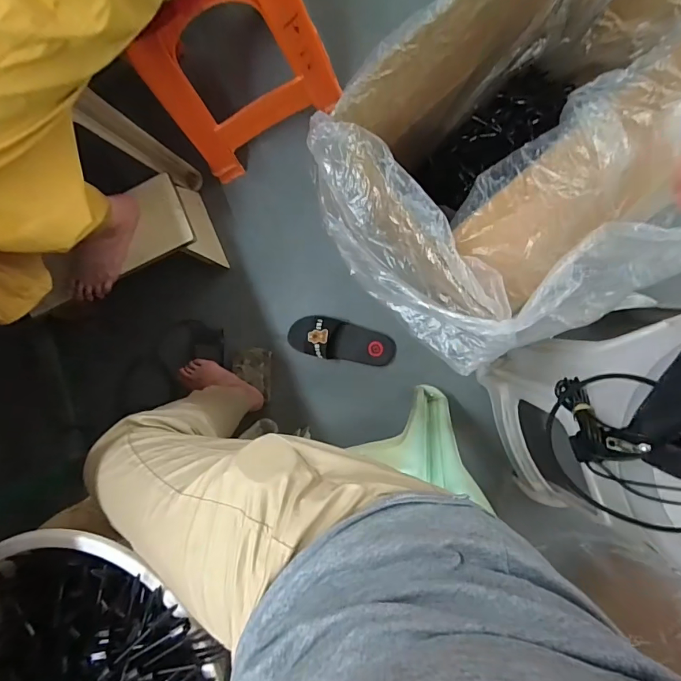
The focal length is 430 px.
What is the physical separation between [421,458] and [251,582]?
0.26 m

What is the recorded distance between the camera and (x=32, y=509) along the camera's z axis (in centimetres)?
114.0

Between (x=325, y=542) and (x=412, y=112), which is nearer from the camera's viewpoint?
(x=325, y=542)

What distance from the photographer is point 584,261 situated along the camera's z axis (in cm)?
55.6

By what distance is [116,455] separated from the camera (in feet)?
1.62

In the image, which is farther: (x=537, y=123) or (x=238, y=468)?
(x=537, y=123)

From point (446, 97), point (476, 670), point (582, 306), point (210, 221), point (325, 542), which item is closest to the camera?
point (476, 670)

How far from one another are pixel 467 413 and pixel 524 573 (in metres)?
0.67

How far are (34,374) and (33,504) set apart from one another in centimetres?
35.1

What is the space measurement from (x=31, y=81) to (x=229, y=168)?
1.738ft

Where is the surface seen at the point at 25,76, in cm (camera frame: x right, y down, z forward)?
(-31.7, -26.5, 42.9)

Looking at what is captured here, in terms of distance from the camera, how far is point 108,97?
3.416 ft

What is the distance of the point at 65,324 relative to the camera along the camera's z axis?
86.6 centimetres

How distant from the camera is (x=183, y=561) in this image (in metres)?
0.39

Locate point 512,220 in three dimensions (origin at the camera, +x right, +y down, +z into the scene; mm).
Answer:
(212, -148, 527)

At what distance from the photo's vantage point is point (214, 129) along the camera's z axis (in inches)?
32.67

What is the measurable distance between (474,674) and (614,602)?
54.1cm

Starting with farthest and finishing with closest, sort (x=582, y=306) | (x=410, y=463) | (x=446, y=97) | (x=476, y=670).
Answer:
(x=446, y=97) > (x=582, y=306) > (x=410, y=463) > (x=476, y=670)

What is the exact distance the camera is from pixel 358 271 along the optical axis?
0.58 metres

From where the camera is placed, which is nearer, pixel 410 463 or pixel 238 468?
pixel 238 468

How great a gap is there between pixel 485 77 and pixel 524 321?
1.478 ft

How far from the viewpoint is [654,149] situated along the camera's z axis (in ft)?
1.59

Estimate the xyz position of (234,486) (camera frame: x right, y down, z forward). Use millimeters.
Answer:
(-93, 128, 376)
